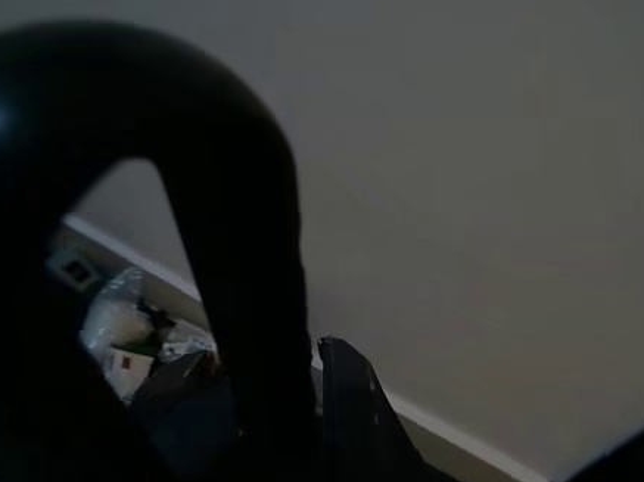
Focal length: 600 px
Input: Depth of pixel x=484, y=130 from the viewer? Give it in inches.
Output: It's roughly 17.4 in from the lens.
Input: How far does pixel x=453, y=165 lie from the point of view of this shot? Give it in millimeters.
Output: 472 mm from the camera.
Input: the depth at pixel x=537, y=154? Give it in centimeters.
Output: About 43.3 cm from the camera.
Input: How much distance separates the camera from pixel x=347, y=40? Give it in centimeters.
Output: About 45.0 cm.
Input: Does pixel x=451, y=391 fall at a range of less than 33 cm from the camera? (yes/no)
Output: No.
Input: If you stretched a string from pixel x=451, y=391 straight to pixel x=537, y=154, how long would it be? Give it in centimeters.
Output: Just about 31.1 cm.
